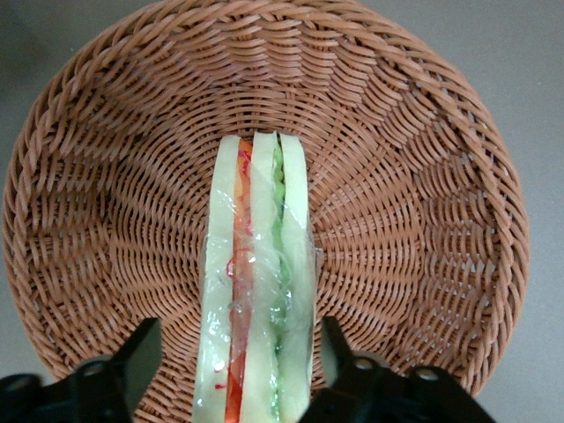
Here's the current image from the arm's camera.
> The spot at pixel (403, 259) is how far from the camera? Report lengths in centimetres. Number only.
22.5
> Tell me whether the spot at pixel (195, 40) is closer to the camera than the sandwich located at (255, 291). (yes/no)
No
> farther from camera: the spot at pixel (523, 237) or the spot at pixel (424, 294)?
spot at pixel (424, 294)
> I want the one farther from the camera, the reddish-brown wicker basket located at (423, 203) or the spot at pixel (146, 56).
reddish-brown wicker basket located at (423, 203)
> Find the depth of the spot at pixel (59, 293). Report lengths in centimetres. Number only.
22.0
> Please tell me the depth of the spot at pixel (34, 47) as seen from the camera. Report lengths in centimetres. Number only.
22.9
